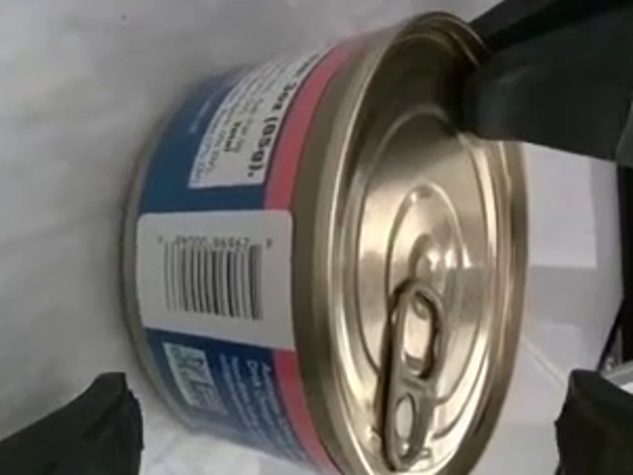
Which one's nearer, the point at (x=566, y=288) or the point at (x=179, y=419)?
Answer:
point at (x=179, y=419)
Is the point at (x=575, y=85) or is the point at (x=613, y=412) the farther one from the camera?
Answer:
point at (x=575, y=85)
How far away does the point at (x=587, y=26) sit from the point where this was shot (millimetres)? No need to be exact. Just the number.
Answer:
134
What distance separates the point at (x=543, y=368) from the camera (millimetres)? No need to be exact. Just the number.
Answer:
333
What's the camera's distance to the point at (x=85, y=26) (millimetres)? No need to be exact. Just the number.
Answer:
111
